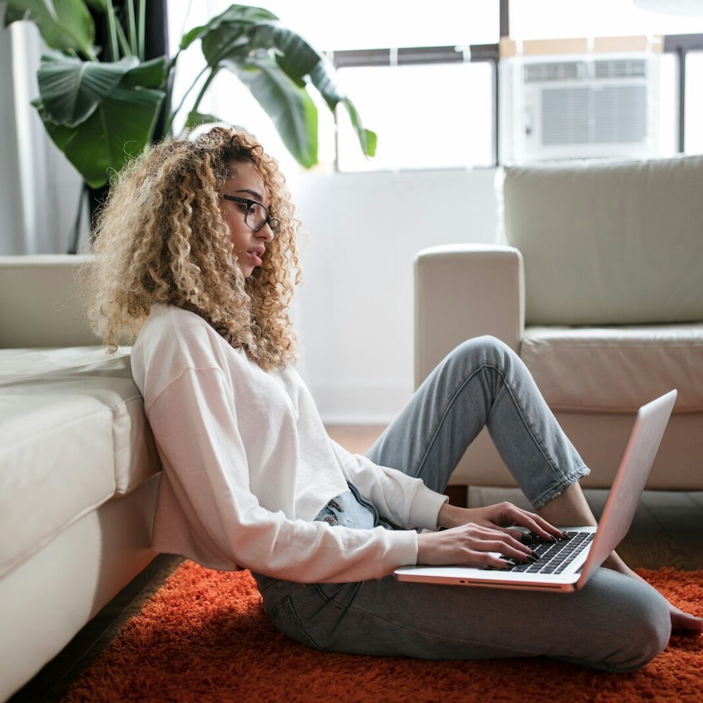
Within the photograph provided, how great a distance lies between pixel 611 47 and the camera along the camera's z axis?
3.24 meters

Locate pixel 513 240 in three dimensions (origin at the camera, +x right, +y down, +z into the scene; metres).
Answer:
(0.46, -0.31, 2.33)

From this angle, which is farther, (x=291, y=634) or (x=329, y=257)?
(x=329, y=257)

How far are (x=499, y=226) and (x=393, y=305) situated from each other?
0.99 metres

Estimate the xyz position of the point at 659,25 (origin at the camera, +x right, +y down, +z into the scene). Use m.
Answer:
(1.22, -1.29, 3.27)

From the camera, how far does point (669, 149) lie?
3.35m

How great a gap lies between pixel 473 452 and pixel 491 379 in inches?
22.6

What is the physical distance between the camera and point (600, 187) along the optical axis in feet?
7.52

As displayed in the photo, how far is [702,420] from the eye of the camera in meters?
1.75

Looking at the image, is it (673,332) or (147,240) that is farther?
(673,332)

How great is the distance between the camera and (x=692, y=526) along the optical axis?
6.18 feet

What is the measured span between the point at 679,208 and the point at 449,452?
1.30 meters

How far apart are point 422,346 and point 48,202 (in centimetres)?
203

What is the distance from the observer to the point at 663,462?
69.1 inches

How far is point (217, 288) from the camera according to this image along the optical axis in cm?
111

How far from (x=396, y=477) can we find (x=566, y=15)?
8.62 ft

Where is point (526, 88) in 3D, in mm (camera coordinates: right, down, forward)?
(701, -1055, 3312)

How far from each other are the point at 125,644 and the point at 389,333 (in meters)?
2.31

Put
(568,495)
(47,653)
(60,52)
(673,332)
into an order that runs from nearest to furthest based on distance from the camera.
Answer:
(47,653), (568,495), (673,332), (60,52)

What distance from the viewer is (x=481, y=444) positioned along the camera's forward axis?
6.12 feet

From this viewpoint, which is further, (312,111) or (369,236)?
(369,236)

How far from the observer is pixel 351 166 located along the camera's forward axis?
349cm

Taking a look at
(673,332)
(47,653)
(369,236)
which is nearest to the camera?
(47,653)
